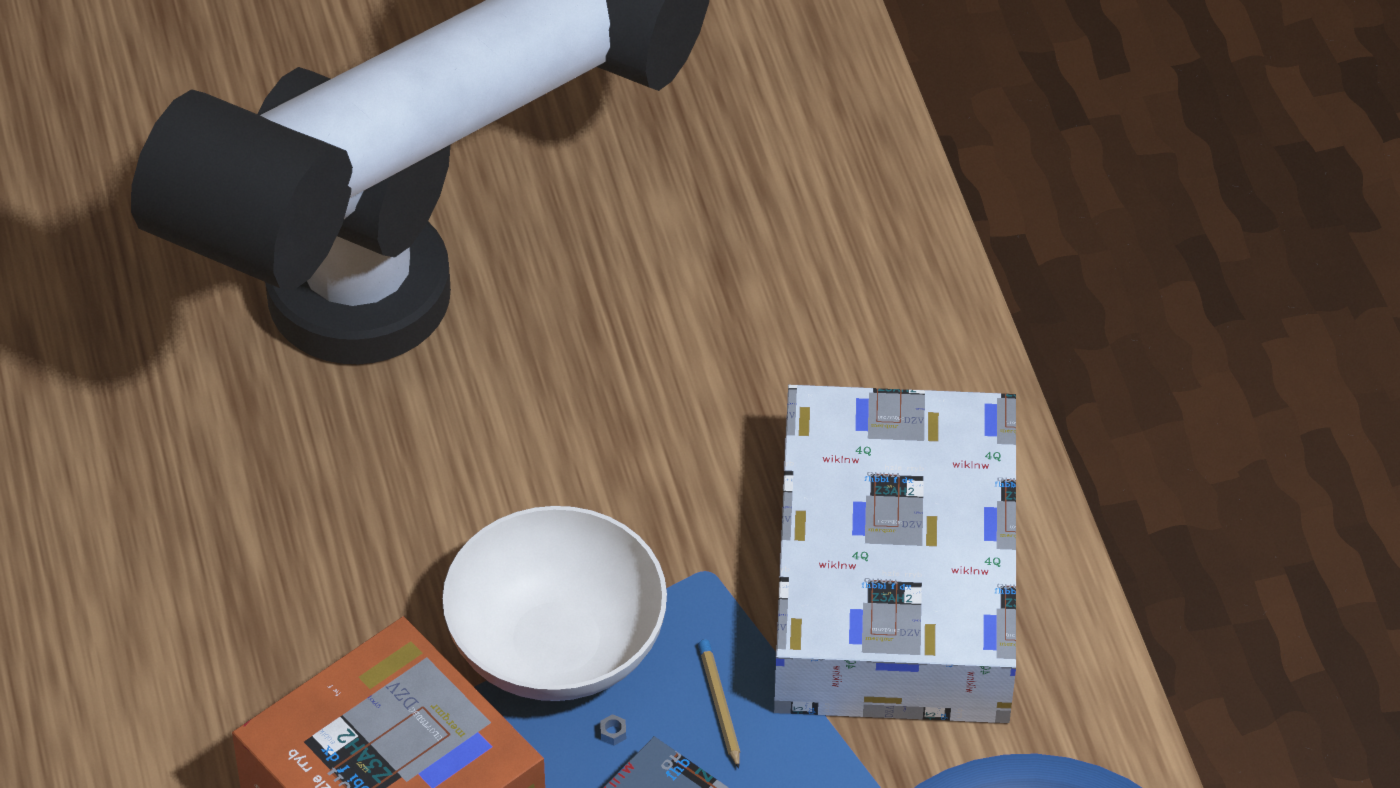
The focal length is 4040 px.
[request] what is distance of point (1067, 711) to the camera
Report lengths in feet.
[reply] 8.5
[request] How far is point (556, 471) from where the picture was taken (feet)?
[reply] 8.9
[request] Give me the depth of the nut at (613, 723). Report lengths in feet.
[reply] 8.4
